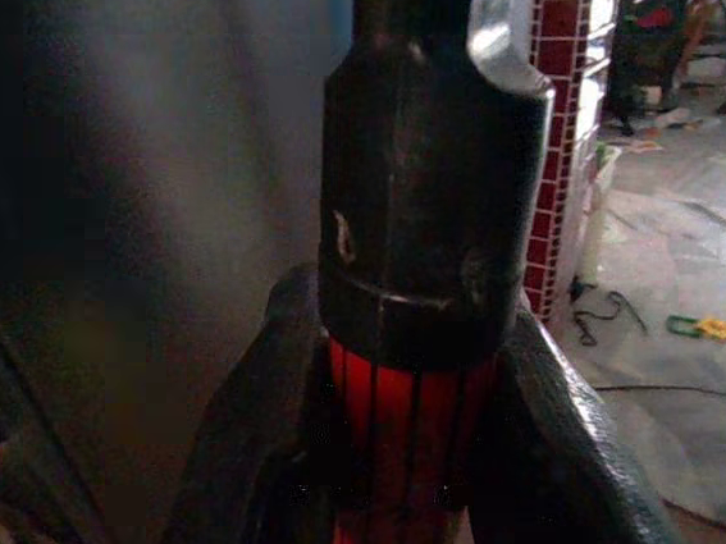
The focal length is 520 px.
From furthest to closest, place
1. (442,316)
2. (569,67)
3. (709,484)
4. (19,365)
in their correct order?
(709,484) → (569,67) → (19,365) → (442,316)

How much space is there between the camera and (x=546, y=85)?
0.060 meters

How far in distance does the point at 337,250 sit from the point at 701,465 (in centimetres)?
114.2

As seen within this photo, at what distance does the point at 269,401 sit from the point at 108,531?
0.723 m

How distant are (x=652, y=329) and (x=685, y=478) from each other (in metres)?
0.428

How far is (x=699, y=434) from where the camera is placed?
101.1 cm

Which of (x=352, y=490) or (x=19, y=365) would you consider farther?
(x=19, y=365)

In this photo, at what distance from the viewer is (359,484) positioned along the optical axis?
0.235 feet

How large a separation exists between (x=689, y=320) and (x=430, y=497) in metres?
1.457

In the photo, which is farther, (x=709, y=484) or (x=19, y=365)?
(x=709, y=484)

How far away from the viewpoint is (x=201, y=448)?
0.192 ft

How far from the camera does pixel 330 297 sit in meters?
0.062

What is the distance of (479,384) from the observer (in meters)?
0.062

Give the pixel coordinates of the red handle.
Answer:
(405, 433)

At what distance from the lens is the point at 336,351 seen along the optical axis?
0.064 metres

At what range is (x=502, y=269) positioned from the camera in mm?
56

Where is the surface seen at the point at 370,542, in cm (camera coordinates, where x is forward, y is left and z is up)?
(7.9, -0.1, -4.0)

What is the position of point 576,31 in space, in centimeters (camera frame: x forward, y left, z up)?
(66.3, -27.4, 30.9)
